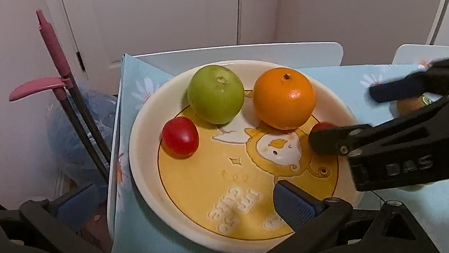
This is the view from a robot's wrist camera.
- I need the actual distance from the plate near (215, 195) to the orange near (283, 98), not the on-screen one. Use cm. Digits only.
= 10.1
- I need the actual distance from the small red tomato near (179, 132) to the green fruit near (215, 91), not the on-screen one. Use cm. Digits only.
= 4.6
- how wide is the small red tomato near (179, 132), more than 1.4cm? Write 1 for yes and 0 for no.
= 1
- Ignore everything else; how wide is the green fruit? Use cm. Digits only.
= 5.1
